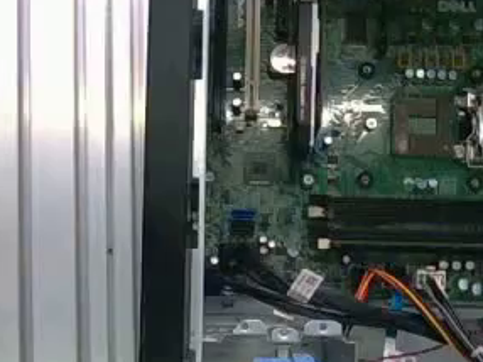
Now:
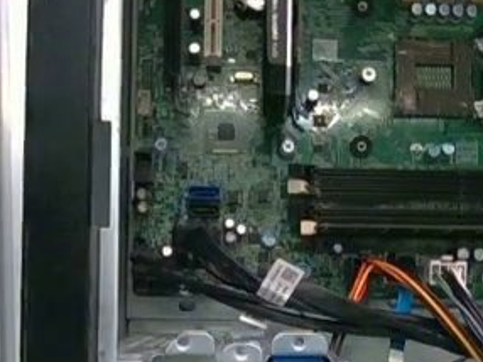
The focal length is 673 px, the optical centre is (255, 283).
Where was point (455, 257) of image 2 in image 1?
[437, 268]
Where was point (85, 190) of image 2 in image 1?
[183, 224]
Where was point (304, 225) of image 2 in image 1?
[321, 242]
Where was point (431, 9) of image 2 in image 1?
[420, 73]
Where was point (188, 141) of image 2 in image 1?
[230, 174]
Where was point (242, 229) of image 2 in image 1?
[272, 243]
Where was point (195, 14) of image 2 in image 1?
[237, 76]
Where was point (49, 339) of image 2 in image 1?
[159, 323]
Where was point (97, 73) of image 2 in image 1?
[190, 146]
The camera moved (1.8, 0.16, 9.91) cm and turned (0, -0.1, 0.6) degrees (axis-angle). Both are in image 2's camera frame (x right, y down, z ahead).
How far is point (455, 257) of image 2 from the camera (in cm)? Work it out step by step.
In image 1: (437, 268)
Lens distortion: small
Corrected for the turn = (437, 268) rotated by (0, 0.1, -0.6) degrees = (438, 266)
Parallax in x = 438 - 455 = -17 px
Pixels from centre = 438 - 255 = 183 px
Depth = (focal length * move right - pixels from centre * move ahead) / parallax = (673 * 1.8 - 183 * 9.91) / (-17) = (1211.4 - 1813.53) / (-17) = -602.13 / (-17) = 35.4 cm
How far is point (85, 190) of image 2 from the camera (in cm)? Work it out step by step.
In image 1: (183, 224)
Lens distortion: small
Corrected for the turn = (183, 224) rotated by (0, 0.1, -0.6) degrees = (184, 225)
Parallax in x = 184 - 85 = 99 px
Pixels from centre = 184 - 255 = -71 px
Depth = (focal length * move right - pixels from centre * move ahead) / parallax = (673 * 1.8 - (-71) * 9.91) / 99 = (1211.4 - (-703.61)) / 99 = 1915.01 / 99 = 19.3 cm
